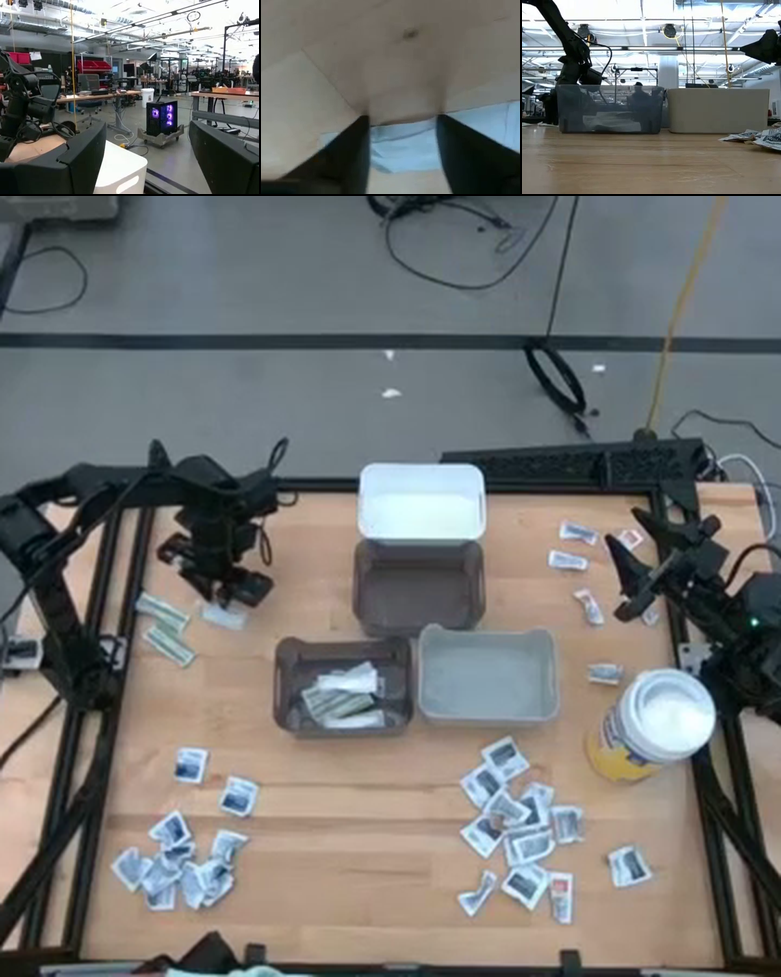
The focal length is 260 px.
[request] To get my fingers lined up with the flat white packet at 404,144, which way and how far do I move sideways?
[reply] right: 0.2cm
